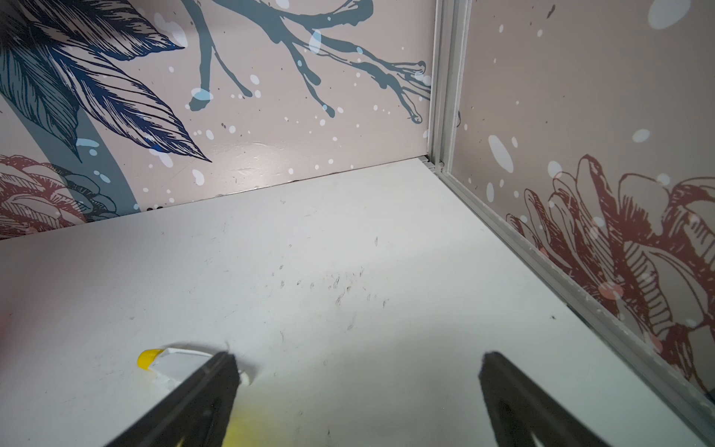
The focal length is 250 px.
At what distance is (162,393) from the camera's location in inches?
7.79

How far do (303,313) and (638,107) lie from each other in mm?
338

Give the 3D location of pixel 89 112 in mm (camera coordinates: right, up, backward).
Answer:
(-417, 156, -387)

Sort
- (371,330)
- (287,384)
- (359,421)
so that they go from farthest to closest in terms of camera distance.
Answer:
(371,330)
(287,384)
(359,421)

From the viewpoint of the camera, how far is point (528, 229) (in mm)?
353

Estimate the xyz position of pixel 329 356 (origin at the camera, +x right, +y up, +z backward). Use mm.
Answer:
(-25, -105, -209)

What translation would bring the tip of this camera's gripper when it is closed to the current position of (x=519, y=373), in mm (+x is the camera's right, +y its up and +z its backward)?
(51, 5, 15)

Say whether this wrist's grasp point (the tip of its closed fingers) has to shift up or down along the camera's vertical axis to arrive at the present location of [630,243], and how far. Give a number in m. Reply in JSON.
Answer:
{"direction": "up", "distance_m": 0.031}

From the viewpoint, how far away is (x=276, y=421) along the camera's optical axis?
17.8 centimetres

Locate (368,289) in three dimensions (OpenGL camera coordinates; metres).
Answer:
(0.010, -0.066, -0.258)

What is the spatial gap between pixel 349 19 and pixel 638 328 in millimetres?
522

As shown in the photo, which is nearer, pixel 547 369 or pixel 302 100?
pixel 547 369

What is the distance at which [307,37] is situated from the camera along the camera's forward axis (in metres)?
0.408

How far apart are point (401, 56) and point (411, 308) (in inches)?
16.43

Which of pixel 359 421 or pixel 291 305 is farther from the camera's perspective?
pixel 291 305

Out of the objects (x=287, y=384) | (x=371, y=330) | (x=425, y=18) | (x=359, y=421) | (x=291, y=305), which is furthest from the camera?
(x=425, y=18)

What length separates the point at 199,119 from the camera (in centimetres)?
42.8

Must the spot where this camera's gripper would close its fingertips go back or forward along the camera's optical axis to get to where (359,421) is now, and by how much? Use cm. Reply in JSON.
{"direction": "forward", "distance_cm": 7.8}

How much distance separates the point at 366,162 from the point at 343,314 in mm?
351

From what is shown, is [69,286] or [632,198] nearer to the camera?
[632,198]

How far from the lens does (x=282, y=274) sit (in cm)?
28.3

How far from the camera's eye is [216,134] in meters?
0.444

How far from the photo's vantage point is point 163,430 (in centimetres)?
6.3

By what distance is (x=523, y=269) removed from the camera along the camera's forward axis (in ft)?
0.850

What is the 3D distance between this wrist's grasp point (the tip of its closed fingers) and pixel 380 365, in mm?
120

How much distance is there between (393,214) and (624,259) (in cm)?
24.1

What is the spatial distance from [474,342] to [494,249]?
11.5cm
